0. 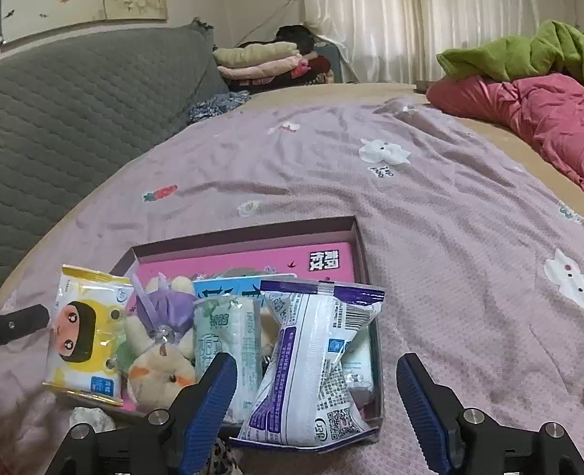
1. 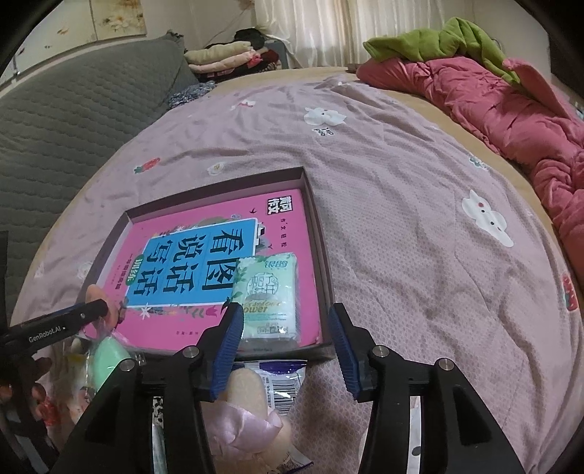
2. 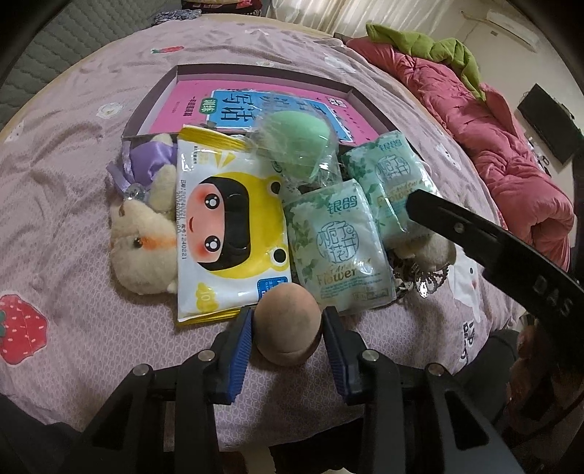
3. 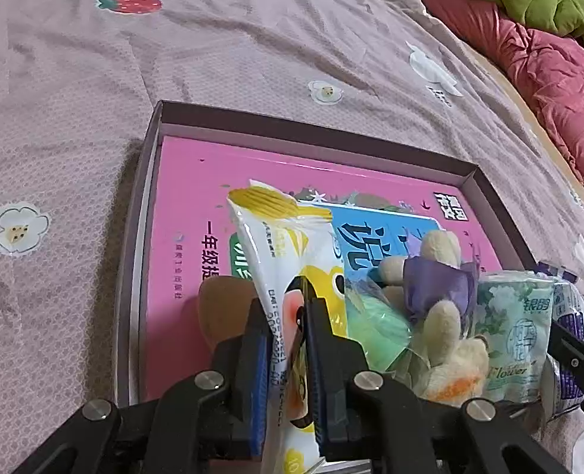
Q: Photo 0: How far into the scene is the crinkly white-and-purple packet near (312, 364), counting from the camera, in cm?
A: 13.2
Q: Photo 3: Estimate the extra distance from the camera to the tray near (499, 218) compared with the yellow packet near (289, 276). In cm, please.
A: 17.9
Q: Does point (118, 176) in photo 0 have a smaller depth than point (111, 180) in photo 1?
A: No
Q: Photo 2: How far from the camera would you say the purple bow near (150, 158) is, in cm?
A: 10.3
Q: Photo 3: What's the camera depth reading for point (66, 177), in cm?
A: 18.5
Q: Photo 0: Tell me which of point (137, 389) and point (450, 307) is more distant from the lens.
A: point (450, 307)
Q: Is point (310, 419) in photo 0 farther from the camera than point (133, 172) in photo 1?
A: No
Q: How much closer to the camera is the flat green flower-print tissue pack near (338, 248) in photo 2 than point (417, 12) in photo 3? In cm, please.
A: 52.1
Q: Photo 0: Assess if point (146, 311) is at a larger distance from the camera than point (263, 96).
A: No
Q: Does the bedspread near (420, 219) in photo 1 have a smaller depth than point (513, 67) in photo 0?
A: Yes
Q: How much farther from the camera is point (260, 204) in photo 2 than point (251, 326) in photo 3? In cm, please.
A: 3.0
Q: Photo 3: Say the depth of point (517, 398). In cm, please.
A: 17.0
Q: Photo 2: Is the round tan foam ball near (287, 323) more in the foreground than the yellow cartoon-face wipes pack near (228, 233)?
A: Yes
